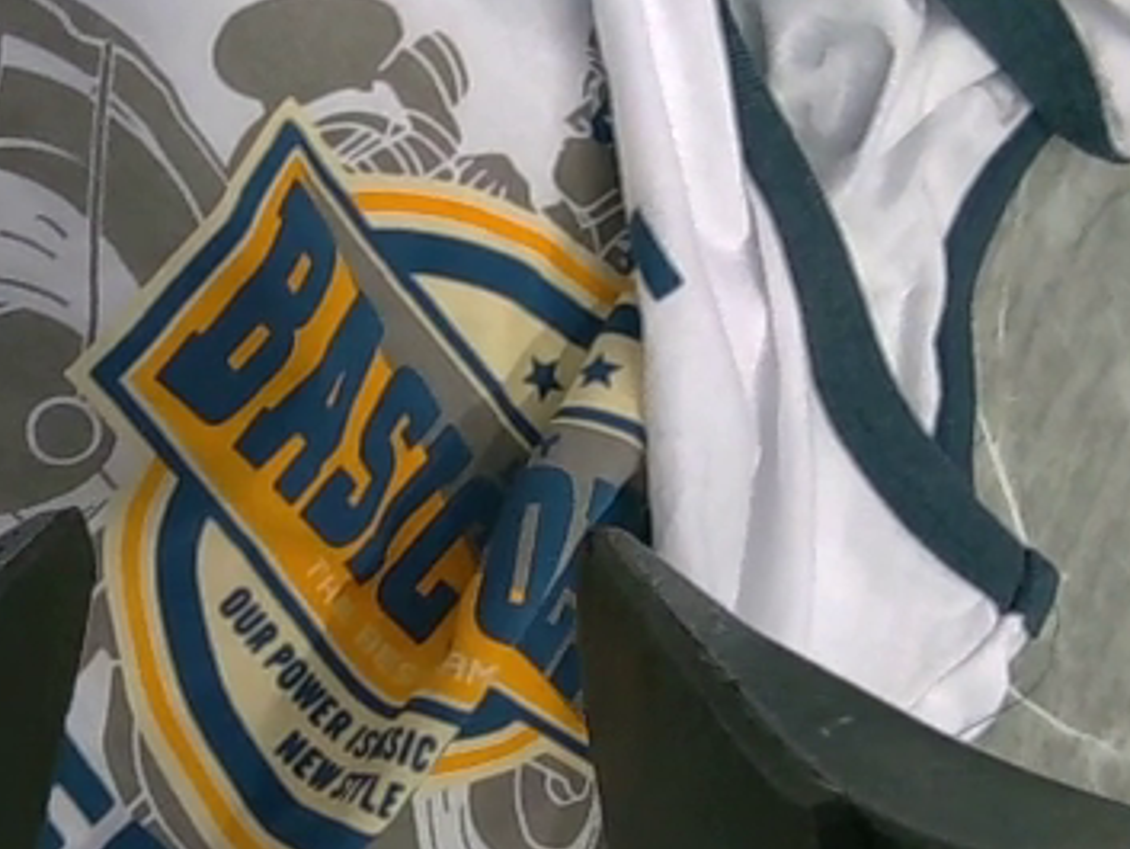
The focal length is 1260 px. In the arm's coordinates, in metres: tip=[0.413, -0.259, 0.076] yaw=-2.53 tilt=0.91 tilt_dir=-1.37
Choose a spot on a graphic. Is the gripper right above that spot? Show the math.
Graphic: pixel (337, 475)
Going straight down, the gripper lands at: (197, 495)
Gap right in the image ≈ 0.025 m
Gap up in the image ≈ 0.002 m
Image right, in the arm's axes = (cos(yaw), sin(yaw)) = (cos(-2.53), sin(-2.53)) = (-0.819, -0.574)
Image up, in the arm's axes = (-sin(yaw), cos(yaw)) = (0.574, -0.819)
Move = gap right · image right + gap up · image up = 0.025 · (-0.819, -0.574) + 0.002 · (0.574, -0.819) = (-0.019, -0.016) m
Target = tip + move = (0.413, -0.259) + (-0.019, -0.016) = (0.394, -0.275) m
Distance to move = √((-0.019)² + (-0.016)²) = 0.025 m
Lined up (within 0.02 m)? 0.025 ≥ 0.02, so no
